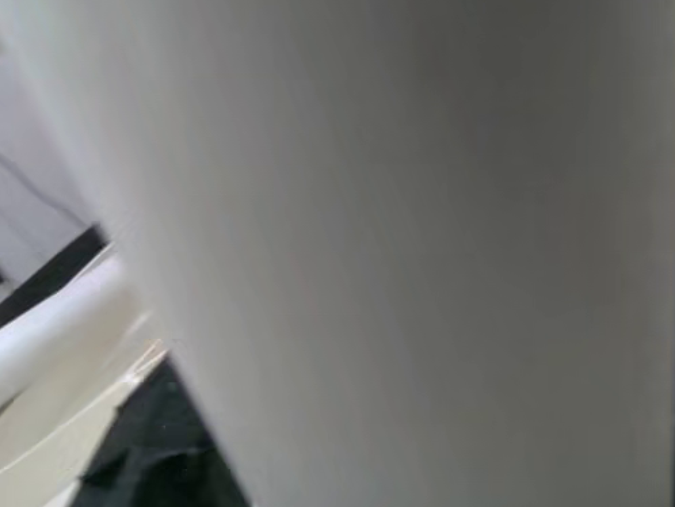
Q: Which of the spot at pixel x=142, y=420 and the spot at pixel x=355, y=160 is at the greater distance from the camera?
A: the spot at pixel x=142, y=420
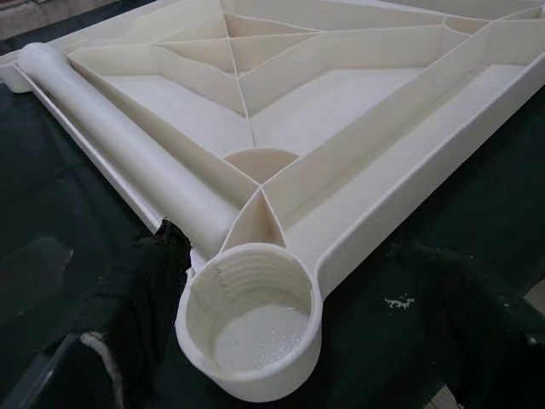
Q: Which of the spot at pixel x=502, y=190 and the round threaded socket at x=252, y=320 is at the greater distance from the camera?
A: the spot at pixel x=502, y=190
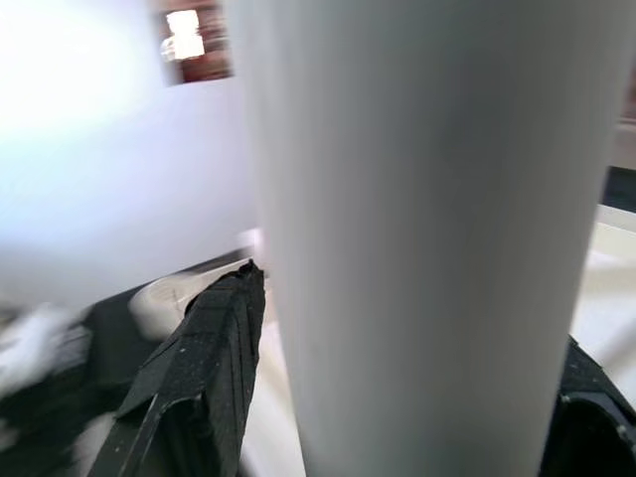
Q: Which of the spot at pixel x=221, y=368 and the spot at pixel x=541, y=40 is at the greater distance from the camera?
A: the spot at pixel x=221, y=368
